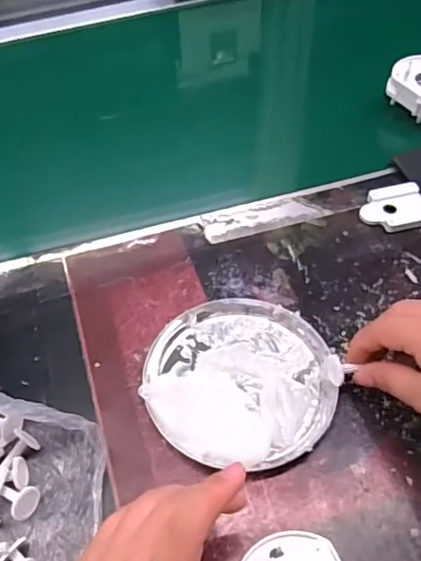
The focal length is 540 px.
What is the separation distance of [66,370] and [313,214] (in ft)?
0.813

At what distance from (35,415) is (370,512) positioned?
0.686 ft

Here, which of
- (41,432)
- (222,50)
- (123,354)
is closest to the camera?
(41,432)

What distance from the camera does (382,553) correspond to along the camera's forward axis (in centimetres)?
31.0

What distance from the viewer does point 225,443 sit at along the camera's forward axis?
34.1cm

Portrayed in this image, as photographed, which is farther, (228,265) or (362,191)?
(362,191)

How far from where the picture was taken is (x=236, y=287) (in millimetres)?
433

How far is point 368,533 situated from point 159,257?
0.839 ft

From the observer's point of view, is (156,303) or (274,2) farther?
(274,2)

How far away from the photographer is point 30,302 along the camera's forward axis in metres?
0.429

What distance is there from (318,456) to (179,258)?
0.195 meters

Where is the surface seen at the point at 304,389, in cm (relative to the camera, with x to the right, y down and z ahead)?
(6.4, 7.6, 37.4)

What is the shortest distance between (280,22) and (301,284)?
0.607 meters

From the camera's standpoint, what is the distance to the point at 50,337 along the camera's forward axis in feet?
1.338

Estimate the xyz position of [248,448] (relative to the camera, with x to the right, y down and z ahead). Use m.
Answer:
(0.024, 0.107, 0.341)

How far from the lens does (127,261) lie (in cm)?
45.2

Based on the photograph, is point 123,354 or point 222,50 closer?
point 123,354

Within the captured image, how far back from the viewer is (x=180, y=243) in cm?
46.4

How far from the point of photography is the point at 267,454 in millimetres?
340

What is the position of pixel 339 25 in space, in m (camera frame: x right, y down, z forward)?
(0.196, -0.394, 0.885)

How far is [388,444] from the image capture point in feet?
1.145

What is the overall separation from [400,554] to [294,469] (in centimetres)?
7.3

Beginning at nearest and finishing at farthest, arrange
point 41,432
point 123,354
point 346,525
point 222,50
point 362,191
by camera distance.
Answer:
point 346,525
point 41,432
point 123,354
point 362,191
point 222,50
